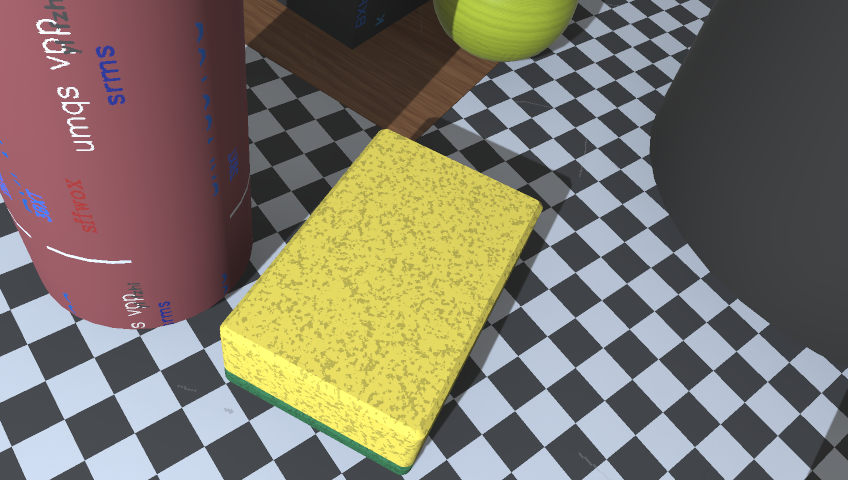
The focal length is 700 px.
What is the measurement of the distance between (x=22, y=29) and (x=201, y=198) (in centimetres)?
6.6

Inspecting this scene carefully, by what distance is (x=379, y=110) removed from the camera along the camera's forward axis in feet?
1.019

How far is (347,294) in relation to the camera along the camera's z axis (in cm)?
21.5

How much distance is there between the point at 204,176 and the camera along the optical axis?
0.611 ft

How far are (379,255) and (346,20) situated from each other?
144 mm

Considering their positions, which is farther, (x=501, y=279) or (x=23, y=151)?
(x=501, y=279)

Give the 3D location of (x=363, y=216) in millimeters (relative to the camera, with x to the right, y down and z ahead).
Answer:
(-20, -8, 234)

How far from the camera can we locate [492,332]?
25.2 centimetres

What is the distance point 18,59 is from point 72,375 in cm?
11.4

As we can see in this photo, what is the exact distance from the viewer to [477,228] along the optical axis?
0.239 meters

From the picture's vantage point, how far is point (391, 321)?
21.2cm

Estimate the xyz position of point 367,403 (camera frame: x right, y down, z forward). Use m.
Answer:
(-0.016, 0.045, 0.195)

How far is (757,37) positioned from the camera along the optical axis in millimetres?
244

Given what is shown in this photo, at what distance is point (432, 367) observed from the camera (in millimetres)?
205

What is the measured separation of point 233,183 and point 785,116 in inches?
7.11

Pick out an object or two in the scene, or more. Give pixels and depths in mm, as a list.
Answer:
- sponge (380, 298): 216 mm

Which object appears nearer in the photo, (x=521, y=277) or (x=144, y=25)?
(x=144, y=25)

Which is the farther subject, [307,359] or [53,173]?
[307,359]
